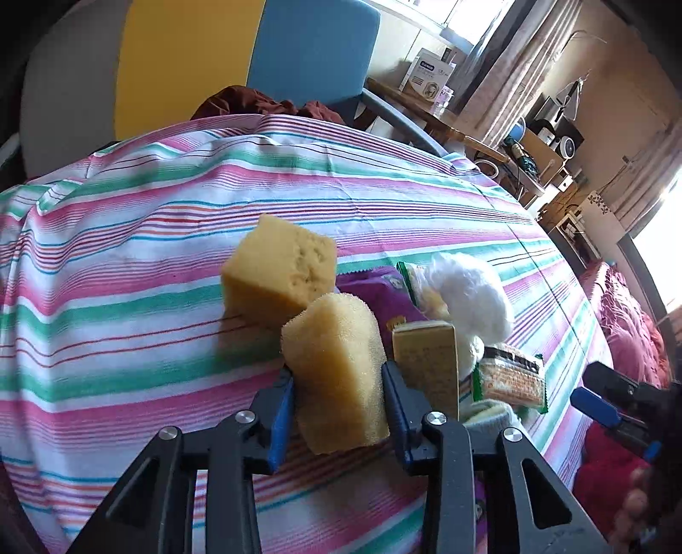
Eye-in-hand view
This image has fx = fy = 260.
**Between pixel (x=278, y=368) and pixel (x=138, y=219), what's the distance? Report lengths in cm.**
around 15.5 cm

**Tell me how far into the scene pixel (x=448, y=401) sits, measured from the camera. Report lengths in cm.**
around 10.8 cm

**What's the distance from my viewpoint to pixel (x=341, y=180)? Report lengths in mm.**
around 266 mm

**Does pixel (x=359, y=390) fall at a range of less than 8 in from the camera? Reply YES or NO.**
YES

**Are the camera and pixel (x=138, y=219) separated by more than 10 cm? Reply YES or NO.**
YES

